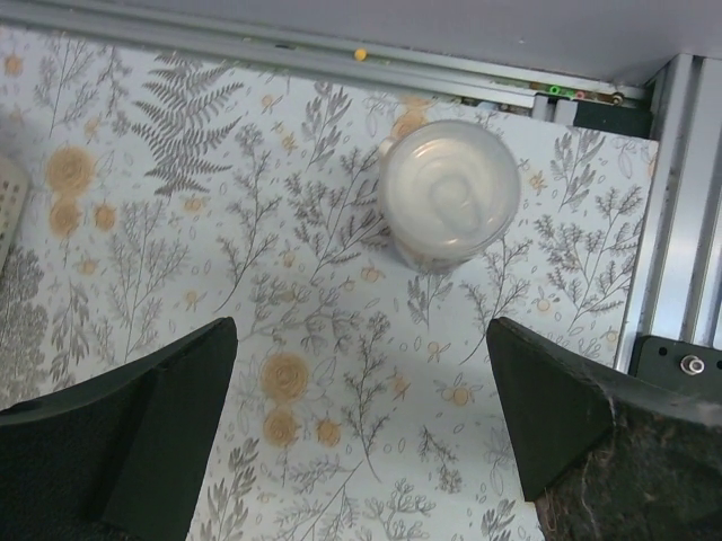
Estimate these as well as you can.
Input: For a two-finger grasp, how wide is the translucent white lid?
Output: 6.5 centimeters or so.
